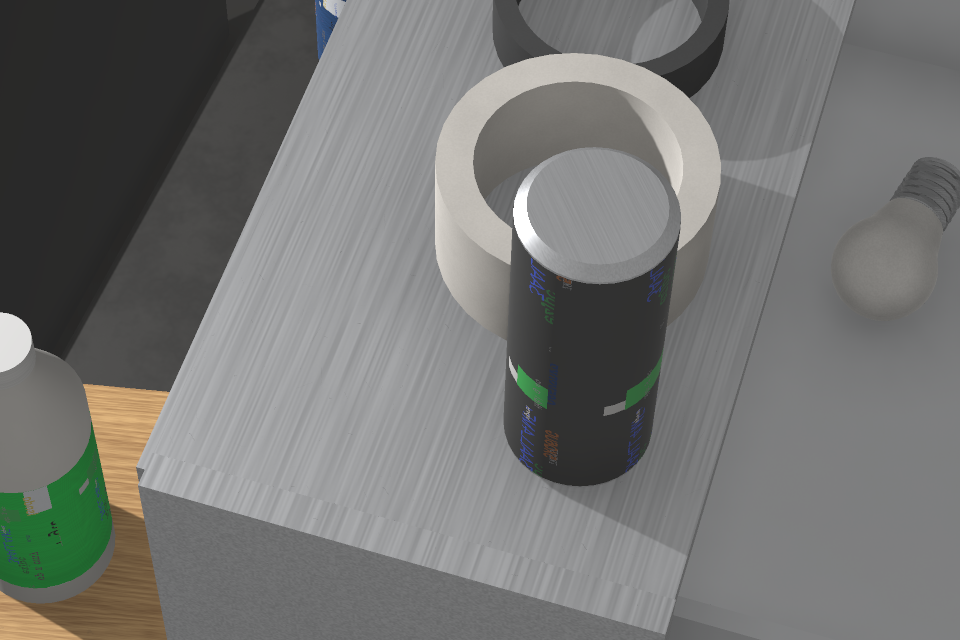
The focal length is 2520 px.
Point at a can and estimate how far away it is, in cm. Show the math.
Position in the image: (588, 313)
Edge pixels: (508, 312), (666, 322)
Size in pixels = sqrt((666 - 508)^2 + (322 - 312)^2) = 158 px
True size ≈ 5.2 cm
Depth = focal length * true size / size in pixels = 2520 * 5.2 / 158 = 82.9 cm
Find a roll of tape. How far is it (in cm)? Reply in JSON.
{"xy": [544, 126], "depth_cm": 94.9}
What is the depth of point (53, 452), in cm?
106.3
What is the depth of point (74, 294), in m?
2.14
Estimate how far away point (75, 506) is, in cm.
110.4
